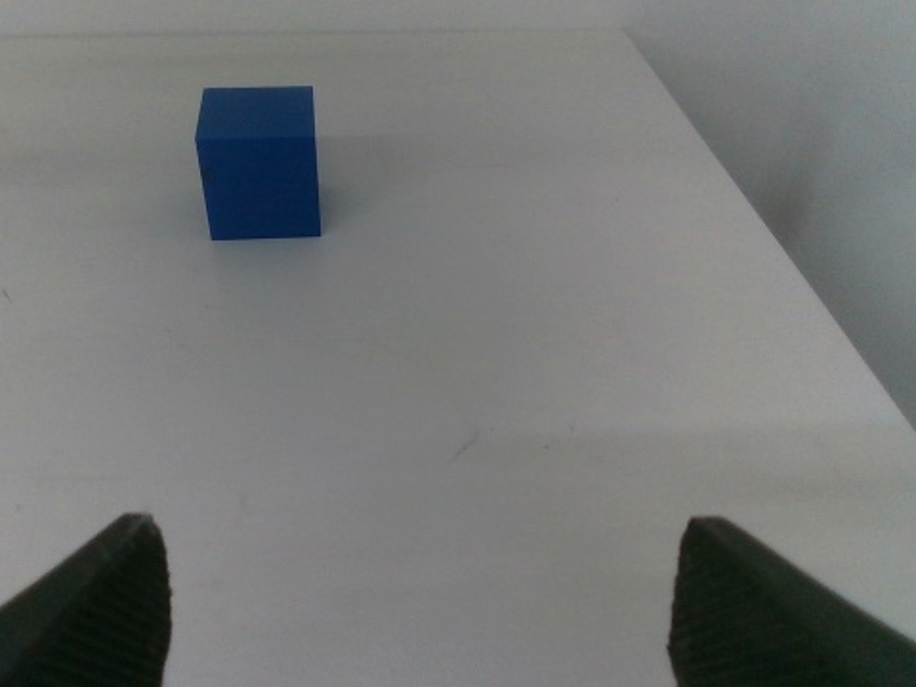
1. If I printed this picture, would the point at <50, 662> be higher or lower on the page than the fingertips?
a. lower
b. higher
a. lower
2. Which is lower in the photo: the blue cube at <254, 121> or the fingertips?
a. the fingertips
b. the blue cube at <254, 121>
a. the fingertips
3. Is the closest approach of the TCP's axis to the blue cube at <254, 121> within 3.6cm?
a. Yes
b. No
b. No
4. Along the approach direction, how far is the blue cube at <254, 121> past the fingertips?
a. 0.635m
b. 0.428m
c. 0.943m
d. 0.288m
d. 0.288m
